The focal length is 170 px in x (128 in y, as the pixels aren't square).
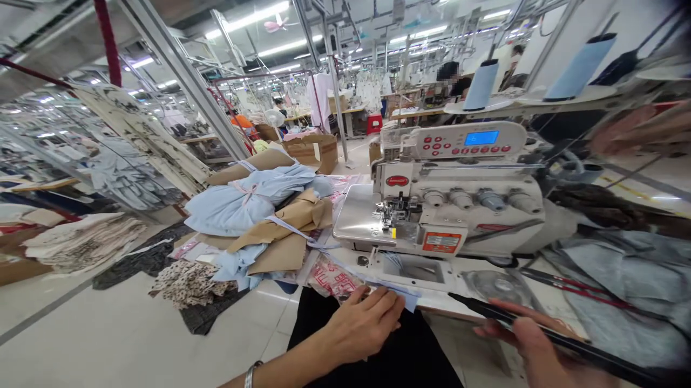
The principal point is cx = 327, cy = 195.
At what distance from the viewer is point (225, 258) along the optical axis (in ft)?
1.122

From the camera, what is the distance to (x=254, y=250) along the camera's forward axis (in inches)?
13.75

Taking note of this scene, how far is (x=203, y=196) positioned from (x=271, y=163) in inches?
11.82

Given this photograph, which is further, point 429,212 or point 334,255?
point 334,255

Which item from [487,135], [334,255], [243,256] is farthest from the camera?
[334,255]

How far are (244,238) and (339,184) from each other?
411mm

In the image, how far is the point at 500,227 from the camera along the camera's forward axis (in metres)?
0.279

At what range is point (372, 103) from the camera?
3.586m

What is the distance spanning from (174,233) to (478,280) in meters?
2.615

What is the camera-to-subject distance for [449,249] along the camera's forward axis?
309 millimetres

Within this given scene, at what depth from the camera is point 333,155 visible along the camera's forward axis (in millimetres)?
2225

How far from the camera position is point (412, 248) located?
339 mm

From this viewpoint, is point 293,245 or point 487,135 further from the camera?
point 293,245

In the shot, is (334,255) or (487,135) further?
(334,255)

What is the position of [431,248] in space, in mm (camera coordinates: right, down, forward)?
(195, 133, 319)

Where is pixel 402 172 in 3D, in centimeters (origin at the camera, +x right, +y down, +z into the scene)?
(11.6, -4.7, 26.3)

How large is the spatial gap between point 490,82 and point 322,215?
1.769 feet

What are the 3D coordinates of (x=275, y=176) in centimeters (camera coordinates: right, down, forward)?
(-16.6, -7.9, 53.9)

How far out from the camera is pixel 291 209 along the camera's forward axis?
17.07 inches

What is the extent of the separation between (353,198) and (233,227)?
0.326 meters

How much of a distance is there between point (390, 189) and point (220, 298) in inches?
57.83

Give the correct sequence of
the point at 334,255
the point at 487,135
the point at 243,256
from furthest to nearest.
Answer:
the point at 334,255 → the point at 243,256 → the point at 487,135

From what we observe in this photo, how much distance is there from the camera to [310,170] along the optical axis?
25.68 inches
